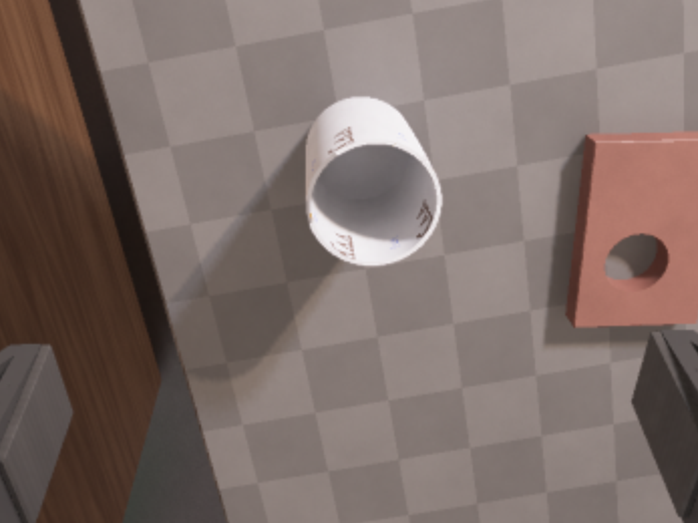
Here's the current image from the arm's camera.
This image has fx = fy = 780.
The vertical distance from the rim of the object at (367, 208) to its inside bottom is 0.071m.
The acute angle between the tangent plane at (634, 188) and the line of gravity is 90 deg.
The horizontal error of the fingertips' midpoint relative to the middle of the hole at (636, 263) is 0.196m.
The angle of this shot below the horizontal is 64 deg.
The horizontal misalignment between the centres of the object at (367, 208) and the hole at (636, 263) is 0.153m.
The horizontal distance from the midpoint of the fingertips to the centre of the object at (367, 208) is 0.053m.
